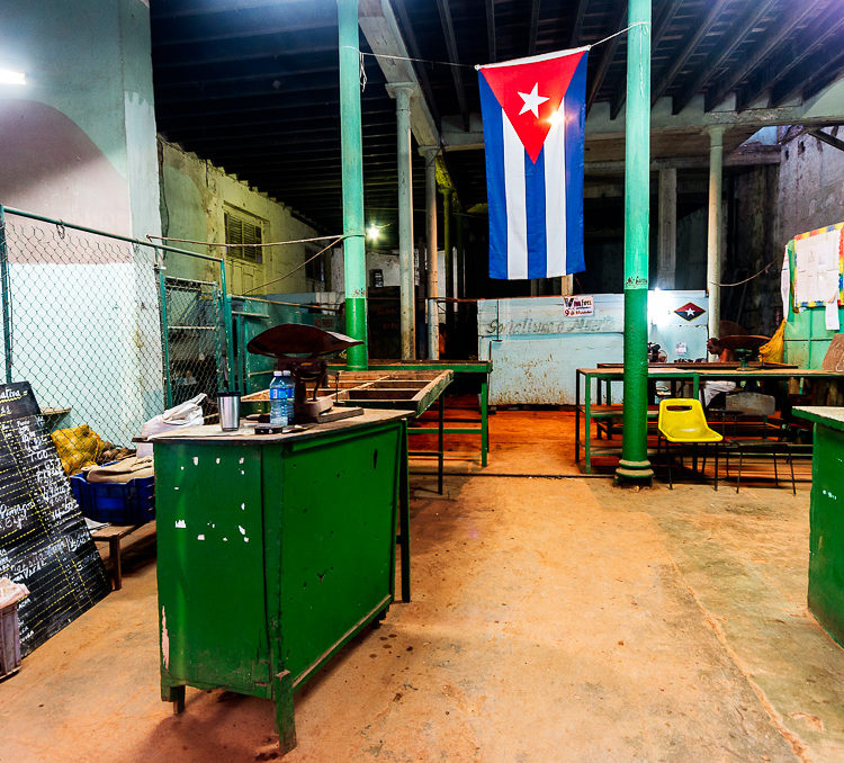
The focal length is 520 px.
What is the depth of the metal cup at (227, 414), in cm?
231.4
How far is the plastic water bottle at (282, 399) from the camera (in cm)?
239.5
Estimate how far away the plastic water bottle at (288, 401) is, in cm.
248.6
